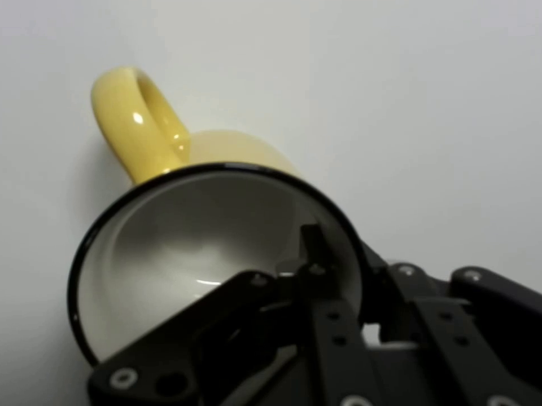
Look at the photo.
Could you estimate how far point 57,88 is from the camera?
6.9 inches

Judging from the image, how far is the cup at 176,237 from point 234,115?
2.6 inches

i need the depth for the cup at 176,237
7.8 inches

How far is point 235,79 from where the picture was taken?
7.5 inches

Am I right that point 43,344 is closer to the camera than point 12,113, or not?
no

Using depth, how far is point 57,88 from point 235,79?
3.0 inches

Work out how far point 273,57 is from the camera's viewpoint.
7.5 inches

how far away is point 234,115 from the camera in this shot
7.7 inches

